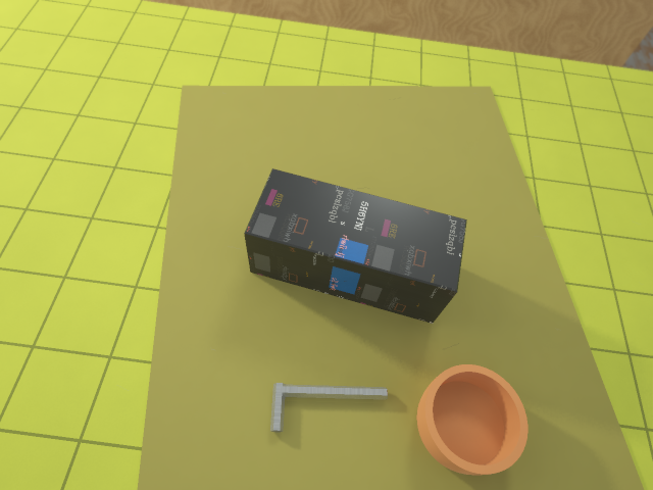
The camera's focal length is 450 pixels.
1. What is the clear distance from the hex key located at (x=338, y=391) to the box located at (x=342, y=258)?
4.4 cm
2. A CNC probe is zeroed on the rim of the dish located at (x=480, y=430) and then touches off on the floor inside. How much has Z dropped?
1.7 cm
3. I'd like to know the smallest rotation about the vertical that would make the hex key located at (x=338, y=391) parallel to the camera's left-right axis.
1 deg
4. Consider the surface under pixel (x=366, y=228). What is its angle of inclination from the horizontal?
0 deg
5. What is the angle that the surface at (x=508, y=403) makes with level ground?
88 deg
